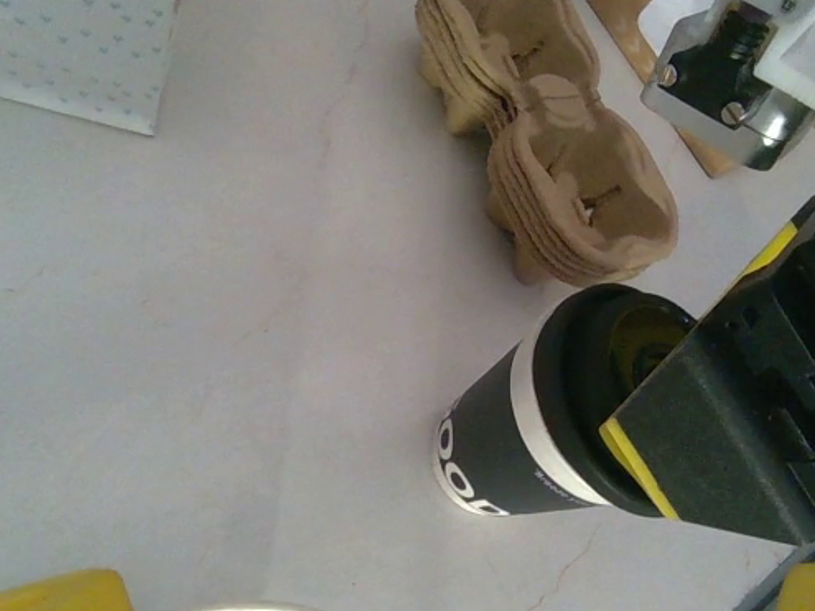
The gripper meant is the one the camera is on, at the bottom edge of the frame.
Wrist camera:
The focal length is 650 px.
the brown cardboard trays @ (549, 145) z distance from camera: 37.6 cm
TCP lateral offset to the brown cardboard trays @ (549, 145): 5.8 cm to the right
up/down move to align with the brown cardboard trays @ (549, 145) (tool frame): 2.0 cm up
